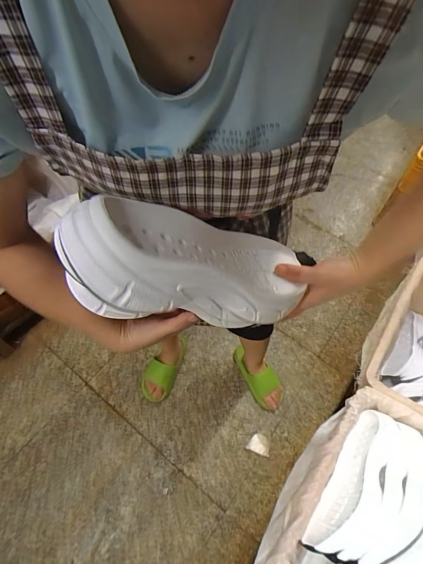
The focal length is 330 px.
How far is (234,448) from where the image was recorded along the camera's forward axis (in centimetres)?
106.3

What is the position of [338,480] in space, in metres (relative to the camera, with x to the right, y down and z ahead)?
(0.245, 0.382, 0.628)

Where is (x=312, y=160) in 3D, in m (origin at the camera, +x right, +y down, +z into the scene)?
(0.082, -0.098, 0.264)

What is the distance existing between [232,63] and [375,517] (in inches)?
26.26

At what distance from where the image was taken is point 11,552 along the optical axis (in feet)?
2.915

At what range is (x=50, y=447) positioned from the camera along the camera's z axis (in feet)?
3.393

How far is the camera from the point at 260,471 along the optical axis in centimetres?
102.7

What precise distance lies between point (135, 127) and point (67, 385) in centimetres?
108.7

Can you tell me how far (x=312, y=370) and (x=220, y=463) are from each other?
464 mm

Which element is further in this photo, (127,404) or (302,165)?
(127,404)

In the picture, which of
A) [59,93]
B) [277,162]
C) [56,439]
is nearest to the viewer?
[59,93]

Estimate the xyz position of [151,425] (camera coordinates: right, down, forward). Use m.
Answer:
(-0.201, 0.476, 1.089)

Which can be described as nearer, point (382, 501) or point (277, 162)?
point (277, 162)

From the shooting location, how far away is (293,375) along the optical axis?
1203 mm

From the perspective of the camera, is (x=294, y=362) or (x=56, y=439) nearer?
(x=56, y=439)

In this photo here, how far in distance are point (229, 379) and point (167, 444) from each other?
29.9 centimetres

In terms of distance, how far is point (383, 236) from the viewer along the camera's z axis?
0.393m

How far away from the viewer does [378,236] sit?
39.6 cm

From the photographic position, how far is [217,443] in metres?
1.067

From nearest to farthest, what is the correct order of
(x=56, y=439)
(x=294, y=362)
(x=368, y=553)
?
(x=368, y=553)
(x=56, y=439)
(x=294, y=362)

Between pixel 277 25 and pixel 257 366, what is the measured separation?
102.5cm

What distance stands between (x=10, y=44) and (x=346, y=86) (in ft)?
0.683

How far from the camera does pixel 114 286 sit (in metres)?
0.230
